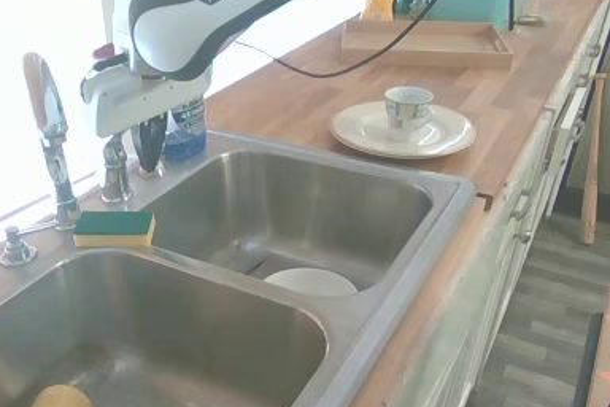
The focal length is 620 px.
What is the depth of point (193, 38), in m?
0.608
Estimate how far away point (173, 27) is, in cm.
60.4
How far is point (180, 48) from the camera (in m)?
0.615
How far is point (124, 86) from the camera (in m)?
0.768
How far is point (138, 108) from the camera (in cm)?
80.7
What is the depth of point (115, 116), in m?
0.785
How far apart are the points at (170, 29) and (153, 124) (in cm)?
25.6
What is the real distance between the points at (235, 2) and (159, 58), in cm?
9.8
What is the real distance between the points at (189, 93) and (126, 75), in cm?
12.0
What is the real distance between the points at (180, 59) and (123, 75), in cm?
15.9
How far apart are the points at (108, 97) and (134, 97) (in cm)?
4.1
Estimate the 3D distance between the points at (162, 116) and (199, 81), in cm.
7.0
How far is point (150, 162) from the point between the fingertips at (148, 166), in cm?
2.0
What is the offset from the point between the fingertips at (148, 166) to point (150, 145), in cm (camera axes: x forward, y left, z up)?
-4.0, -0.7, 2.3
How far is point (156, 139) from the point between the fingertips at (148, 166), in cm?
5.3
